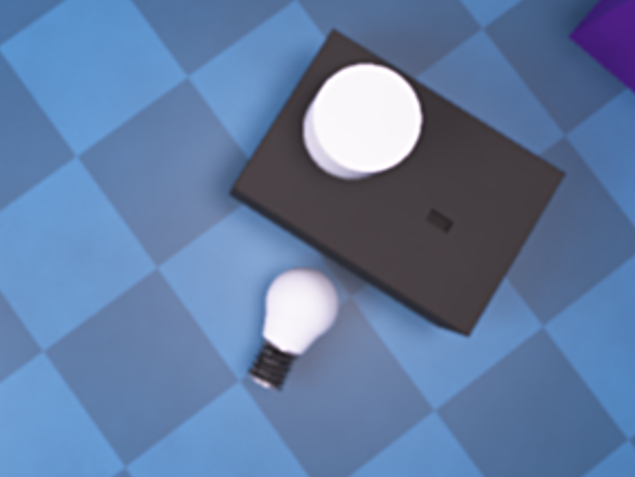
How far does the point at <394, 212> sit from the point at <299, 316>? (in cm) 4.6
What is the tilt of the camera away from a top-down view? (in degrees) 7
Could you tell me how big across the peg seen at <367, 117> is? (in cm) 3.0
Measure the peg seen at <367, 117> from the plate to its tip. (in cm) 2.6
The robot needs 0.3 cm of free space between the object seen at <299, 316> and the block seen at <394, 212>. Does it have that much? Yes
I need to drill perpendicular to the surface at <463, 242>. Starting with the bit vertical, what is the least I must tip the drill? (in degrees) 0
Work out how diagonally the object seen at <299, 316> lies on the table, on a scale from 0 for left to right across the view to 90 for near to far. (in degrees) 64
